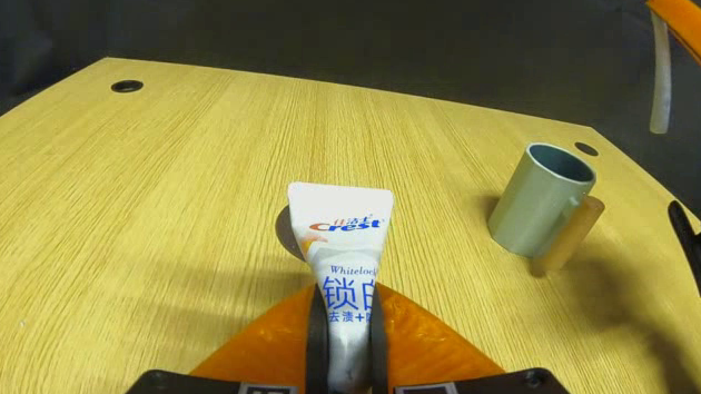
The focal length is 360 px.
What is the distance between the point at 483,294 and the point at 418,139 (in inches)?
11.80

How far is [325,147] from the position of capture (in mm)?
441

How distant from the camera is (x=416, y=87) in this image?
657 millimetres

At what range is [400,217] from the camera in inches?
13.75

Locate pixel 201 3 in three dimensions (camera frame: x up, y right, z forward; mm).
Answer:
(384, -271, 511)

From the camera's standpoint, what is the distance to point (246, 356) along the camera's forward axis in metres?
0.098

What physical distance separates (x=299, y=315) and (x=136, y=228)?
8.27 inches

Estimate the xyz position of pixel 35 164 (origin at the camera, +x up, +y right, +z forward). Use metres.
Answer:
(0.020, -0.349, 0.280)

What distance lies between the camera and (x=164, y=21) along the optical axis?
0.531 metres

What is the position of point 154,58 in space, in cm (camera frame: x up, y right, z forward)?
(30.2, -40.1, 59.0)

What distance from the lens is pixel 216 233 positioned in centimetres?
28.4

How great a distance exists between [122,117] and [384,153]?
0.362 meters

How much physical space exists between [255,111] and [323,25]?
23.2 cm

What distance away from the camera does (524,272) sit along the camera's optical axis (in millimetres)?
306

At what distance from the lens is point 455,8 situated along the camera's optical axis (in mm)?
531

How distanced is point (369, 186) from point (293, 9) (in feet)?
1.306

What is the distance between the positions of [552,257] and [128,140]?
46.9 cm

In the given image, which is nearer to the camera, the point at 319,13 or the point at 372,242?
the point at 372,242

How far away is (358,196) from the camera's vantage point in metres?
0.165

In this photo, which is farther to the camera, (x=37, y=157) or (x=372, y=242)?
(x=37, y=157)

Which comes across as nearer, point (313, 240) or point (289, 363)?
point (289, 363)

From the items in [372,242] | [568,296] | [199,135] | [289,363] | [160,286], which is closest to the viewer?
[289,363]

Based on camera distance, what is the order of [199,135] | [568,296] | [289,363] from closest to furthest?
[289,363]
[568,296]
[199,135]
